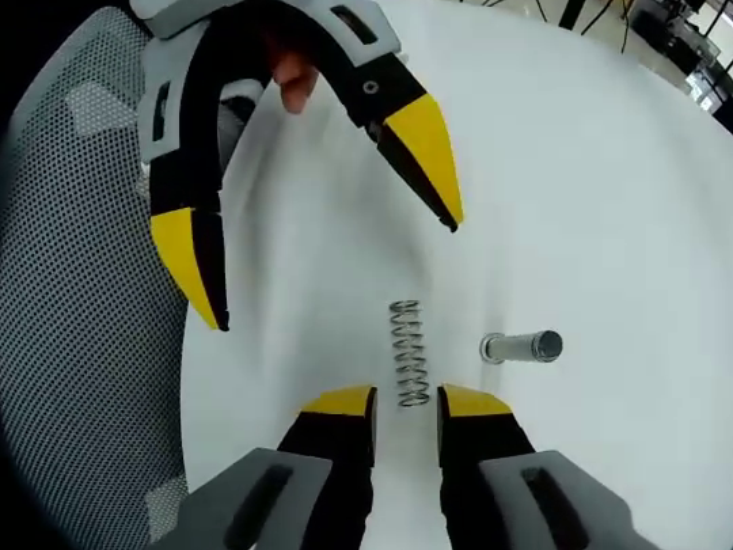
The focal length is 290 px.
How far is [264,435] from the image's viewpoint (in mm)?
134

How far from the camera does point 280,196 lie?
0.172m

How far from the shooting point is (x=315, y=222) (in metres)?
0.165

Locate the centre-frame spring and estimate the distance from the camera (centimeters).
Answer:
(409, 346), 13.9 centimeters

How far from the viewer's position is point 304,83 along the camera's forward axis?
11.4 cm

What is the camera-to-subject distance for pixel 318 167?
175mm

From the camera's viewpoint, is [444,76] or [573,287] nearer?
[573,287]

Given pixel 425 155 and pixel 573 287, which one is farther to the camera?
pixel 573 287

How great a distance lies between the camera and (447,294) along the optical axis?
14.6 cm

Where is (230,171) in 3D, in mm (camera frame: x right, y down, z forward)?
(-101, -73, 184)

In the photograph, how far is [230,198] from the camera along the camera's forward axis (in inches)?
6.96

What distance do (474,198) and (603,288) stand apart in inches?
4.04

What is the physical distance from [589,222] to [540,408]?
125 millimetres

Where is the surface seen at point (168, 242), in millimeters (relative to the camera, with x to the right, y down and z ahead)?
(-69, -10, 83)

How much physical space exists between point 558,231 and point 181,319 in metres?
0.264

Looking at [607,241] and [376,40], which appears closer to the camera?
[376,40]

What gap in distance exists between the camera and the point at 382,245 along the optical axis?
15.7 cm

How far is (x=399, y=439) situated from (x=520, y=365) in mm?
73
